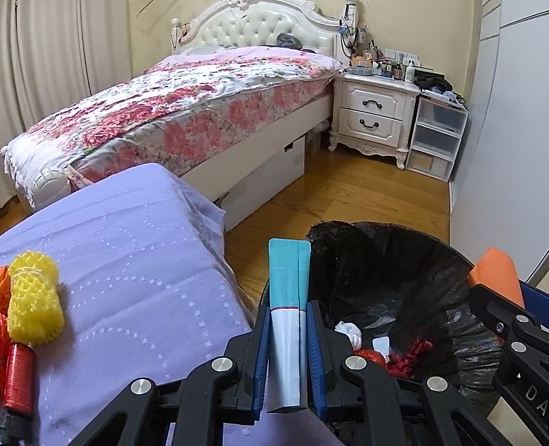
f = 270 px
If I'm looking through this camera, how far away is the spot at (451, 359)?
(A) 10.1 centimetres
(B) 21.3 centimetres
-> (B) 21.3 centimetres
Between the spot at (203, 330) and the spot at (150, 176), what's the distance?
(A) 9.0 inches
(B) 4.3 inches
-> (A) 9.0 inches
